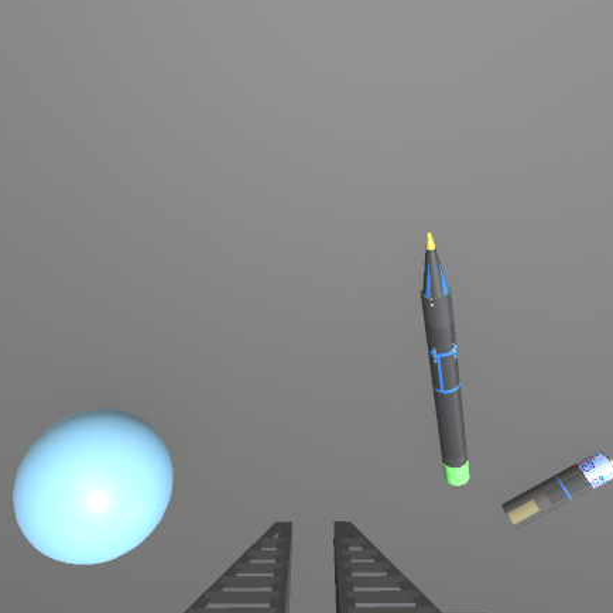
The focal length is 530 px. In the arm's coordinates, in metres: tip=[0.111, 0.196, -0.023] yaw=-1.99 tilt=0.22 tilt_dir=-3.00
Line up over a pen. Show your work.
Pen: pixel (444, 367)
Spot straight below the gripper: (298, 424)
Gap right in the picture ≈ 0.046 m
Gap up in the picture ≈ 0.026 m
Picture right, in the arm's axes = (cos(yaw), sin(yaw)) = (cos(-1.99), sin(-1.99)) = (-0.407, -0.913)
Picture up, in the arm's axes = (-sin(yaw), cos(yaw)) = (0.913, -0.407)
Move = gap right * picture right + gap up * picture up = 0.046 * (-0.407, -0.913) + 0.026 * (0.913, -0.407) = (0.005, -0.053) m
New position = tip + move = (0.111, 0.196) + (0.005, -0.053) = (0.116, 0.143) m
Length of the move = sqrt(0.005^2 + (-0.053)^2) = 0.053 m
Lined up already (within 0.02 m)? 0.053 >= 0.02, so no
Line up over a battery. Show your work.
Battery: pixel (560, 489)
Spot straight below the gripper: (298, 424)
Gap right in the picture ≈ 0.100 m
Gap up in the picture ≈ -0.034 m
Picture right, in the arm's axes = (cos(yaw), sin(yaw)) = (cos(-1.99), sin(-1.99)) = (-0.407, -0.913)
Picture up, in the arm's axes = (-sin(yaw), cos(yaw)) = (0.913, -0.407)
Move = gap right * picture right + gap up * picture up = 0.100 * (-0.407, -0.913) + (-0.034) * (0.913, -0.407) = (-0.072, -0.077) m
New position = tip + move = (0.111, 0.196) + (-0.072, -0.077) = (0.039, 0.119) m
Length of the move = sqrt((-0.072)^2 + (-0.077)^2) = 0.105 m
Lined up already (within 0.02 m)? 0.105 >= 0.02, so no
